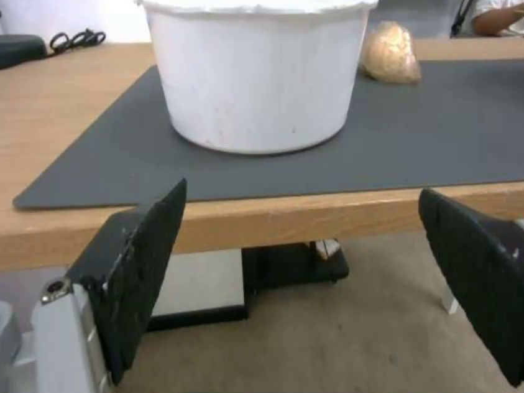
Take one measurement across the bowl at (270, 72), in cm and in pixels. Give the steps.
True size ≈ 18.5 cm
Edges: (158, 70), (355, 75)
Apparent size = √((355 - 158)² + (75 - 70)²) = 197 px
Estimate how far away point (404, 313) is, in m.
1.21
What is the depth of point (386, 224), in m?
0.25
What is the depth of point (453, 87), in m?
0.44
